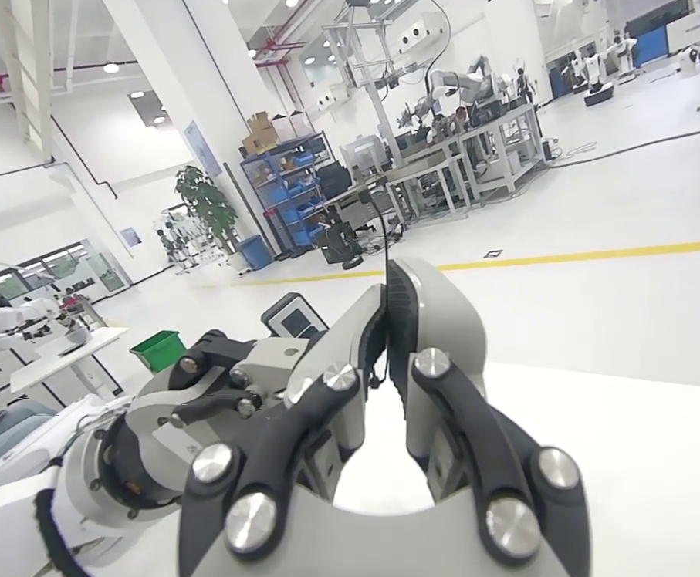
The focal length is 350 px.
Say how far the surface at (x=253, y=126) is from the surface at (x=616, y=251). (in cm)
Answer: roughly 464.9 centimetres
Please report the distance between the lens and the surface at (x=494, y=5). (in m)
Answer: roughly 4.965 metres
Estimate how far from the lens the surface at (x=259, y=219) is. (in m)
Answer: roughly 5.264 metres
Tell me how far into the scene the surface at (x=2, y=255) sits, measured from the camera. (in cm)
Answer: roughly 579.8 centimetres
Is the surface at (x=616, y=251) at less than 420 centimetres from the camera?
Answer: yes
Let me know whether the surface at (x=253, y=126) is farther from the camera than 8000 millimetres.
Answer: no
